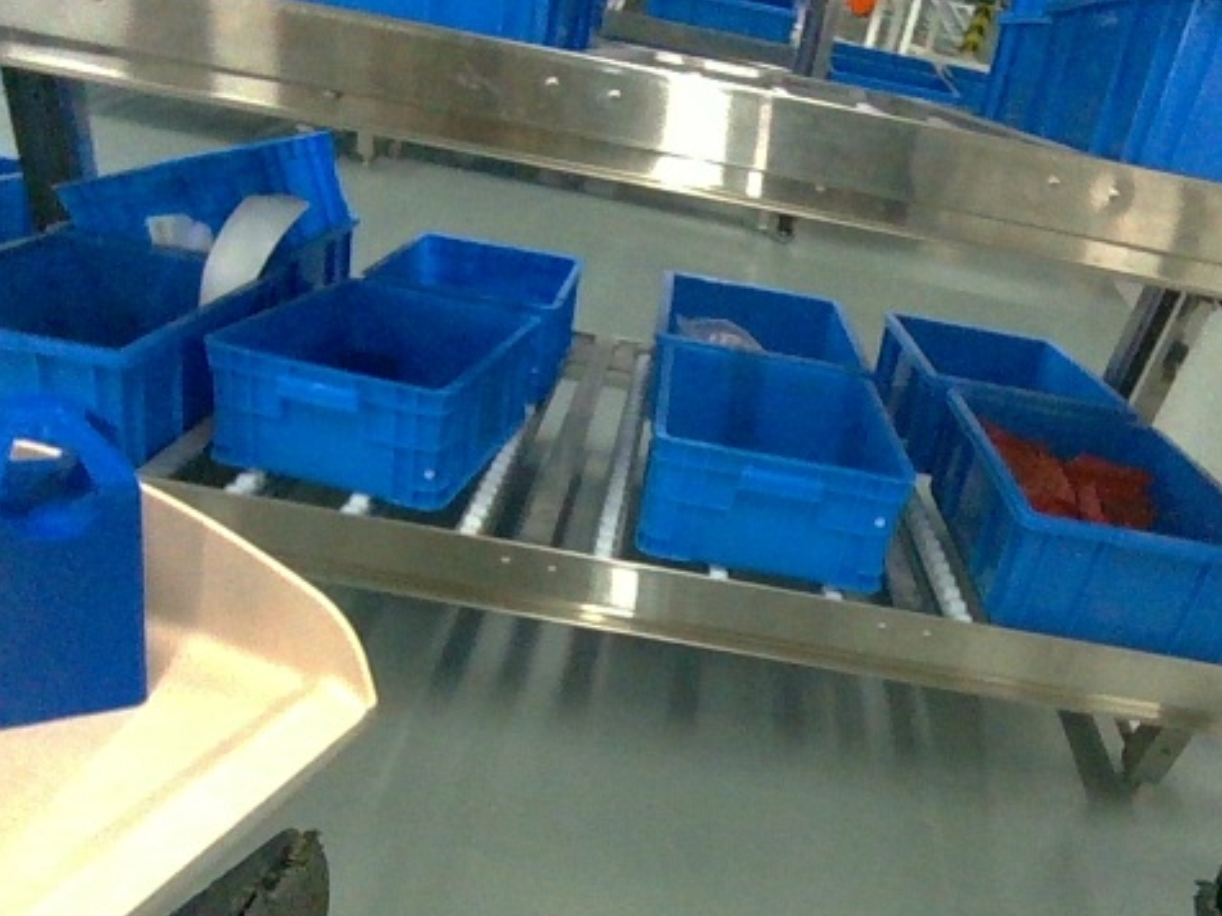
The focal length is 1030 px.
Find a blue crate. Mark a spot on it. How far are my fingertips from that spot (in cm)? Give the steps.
Where the fingertips would meet: pixel (742, 803), depth ≈ 10.1 cm
Blue crate: pixel (780, 474), depth ≈ 123.3 cm
Forward = object depth - fingertip depth = 123.3 - 10.1 = 113.2 cm
Right of the fingertips ≈ 14.7 cm
Down from the fingertips ≈ -13.7 cm
Straight-line distance = √(forward² + right² + down²) = √(113.2² + 14.7² + (-13.7)²) = 115.0 cm
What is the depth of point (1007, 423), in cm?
167.6
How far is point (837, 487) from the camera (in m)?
1.246
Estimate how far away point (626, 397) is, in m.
1.792
